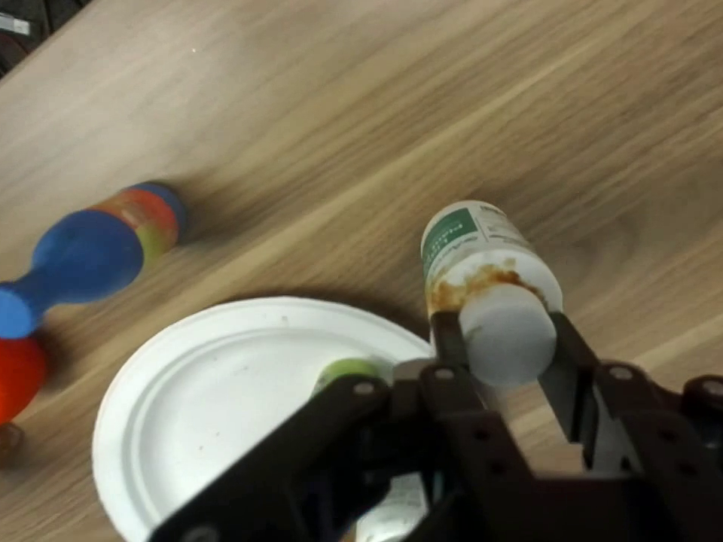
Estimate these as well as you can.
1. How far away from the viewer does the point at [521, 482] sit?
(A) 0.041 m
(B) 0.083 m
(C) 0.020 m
B
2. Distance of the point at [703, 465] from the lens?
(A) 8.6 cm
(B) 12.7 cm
A
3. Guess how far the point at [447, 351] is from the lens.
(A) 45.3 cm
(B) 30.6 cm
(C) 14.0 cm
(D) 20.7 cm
C
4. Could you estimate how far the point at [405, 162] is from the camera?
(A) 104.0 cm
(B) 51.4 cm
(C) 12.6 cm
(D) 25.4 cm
D
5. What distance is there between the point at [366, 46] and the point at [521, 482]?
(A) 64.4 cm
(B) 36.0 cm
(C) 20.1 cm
C
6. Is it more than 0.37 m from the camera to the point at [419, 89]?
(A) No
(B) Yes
A
